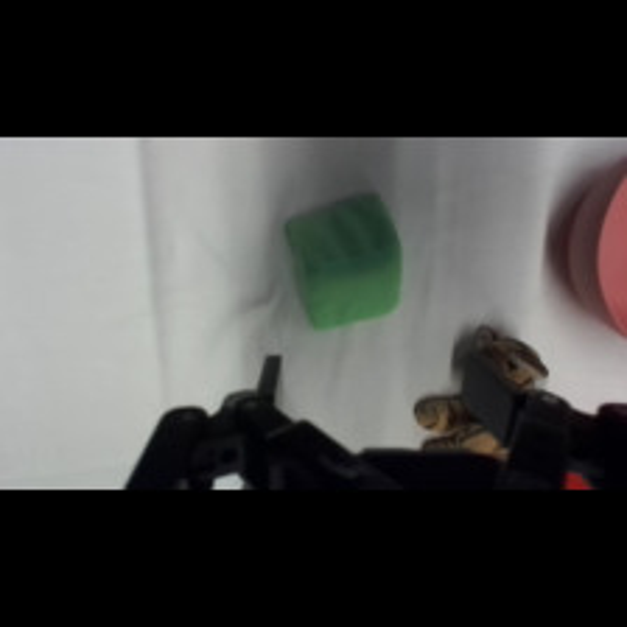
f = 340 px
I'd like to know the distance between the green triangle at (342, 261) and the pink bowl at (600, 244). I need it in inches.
7.2
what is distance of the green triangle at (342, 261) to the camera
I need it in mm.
251
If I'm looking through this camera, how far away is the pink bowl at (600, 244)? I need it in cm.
24.0
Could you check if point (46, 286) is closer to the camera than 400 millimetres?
yes
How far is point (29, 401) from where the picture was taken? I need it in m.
0.310
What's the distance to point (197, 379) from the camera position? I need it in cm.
31.0
